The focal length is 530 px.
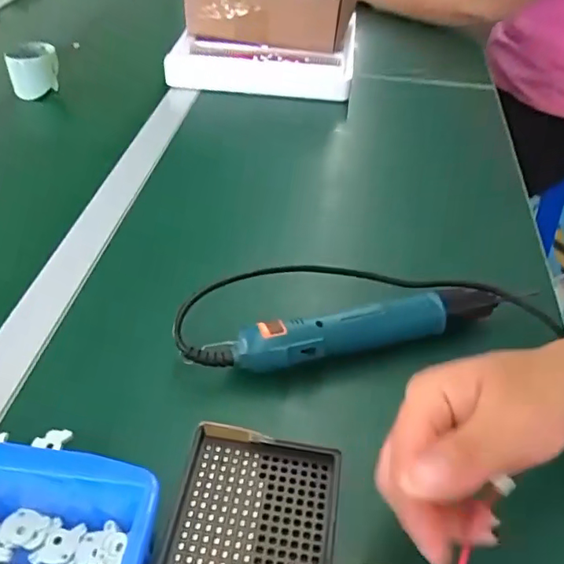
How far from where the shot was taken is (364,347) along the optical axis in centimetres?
39.4

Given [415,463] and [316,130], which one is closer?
[415,463]

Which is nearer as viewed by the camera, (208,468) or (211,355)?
(208,468)

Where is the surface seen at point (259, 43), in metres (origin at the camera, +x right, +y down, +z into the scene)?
(-0.031, -0.326, 0.748)

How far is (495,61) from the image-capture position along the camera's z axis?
0.95 metres

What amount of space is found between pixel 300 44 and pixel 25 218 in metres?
0.56

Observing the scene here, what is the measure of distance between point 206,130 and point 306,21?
0.619ft

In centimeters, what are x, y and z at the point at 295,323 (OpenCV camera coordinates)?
(0.9, 3.0, 37.7)

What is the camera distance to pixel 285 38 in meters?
0.75

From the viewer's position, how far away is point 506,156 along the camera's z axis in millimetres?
812

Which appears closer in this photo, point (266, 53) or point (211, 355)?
point (211, 355)

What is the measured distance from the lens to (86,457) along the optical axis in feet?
0.89

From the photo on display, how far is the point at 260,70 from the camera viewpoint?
2.355 ft

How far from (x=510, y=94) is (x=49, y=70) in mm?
781

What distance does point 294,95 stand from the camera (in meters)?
0.72

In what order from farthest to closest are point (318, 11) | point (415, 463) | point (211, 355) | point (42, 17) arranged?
point (42, 17) > point (318, 11) > point (211, 355) > point (415, 463)

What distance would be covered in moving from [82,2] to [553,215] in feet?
4.07

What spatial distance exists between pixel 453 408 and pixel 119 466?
16.7cm

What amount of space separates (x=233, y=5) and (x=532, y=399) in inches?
25.96

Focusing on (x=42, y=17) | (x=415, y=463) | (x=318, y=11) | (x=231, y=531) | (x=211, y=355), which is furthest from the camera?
(x=42, y=17)

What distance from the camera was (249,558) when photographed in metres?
0.28

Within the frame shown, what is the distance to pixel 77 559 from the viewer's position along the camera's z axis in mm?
280

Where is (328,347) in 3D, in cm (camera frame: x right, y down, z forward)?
(3.3, 4.6, 37.7)
